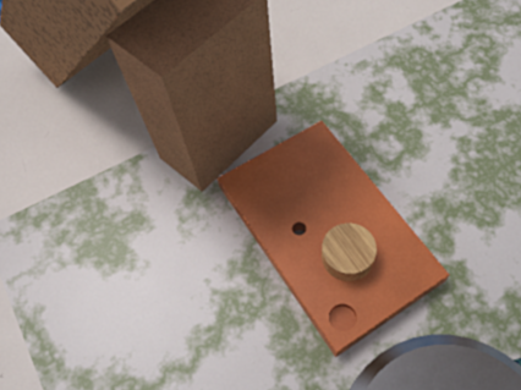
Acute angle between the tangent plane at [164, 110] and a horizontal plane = 90 deg
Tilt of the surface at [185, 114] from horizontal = 90 deg
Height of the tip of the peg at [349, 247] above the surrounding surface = 0.012 metres
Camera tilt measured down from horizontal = 62 deg
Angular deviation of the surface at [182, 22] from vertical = 90 deg
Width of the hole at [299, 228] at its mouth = 0.008 metres
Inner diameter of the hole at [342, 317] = 0.014 metres
